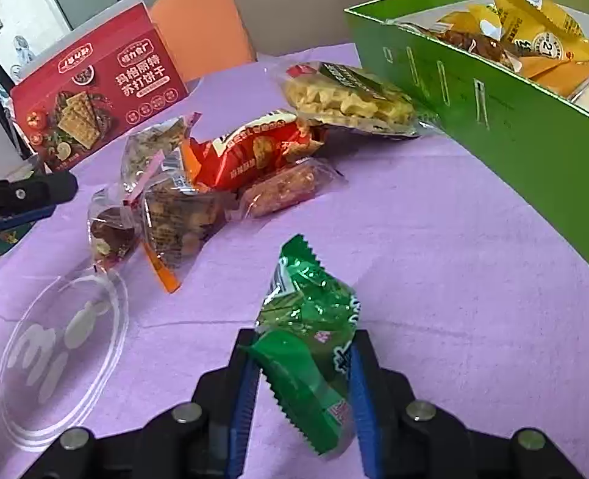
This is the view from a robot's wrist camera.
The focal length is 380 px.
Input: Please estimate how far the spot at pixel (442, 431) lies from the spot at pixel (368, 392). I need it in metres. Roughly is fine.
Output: I'd say 0.02 m.
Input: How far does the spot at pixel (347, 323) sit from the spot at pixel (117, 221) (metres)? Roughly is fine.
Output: Best guess: 0.17 m.
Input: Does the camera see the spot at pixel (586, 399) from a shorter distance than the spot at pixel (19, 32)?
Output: Yep.
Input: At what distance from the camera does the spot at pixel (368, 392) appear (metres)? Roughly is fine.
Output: 0.08 m.
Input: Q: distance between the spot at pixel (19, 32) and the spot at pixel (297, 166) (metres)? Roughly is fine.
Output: 1.80 m or so.
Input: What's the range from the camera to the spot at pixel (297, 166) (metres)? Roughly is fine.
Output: It's 0.21 m away.
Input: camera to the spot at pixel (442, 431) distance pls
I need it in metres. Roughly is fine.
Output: Roughly 0.07 m.
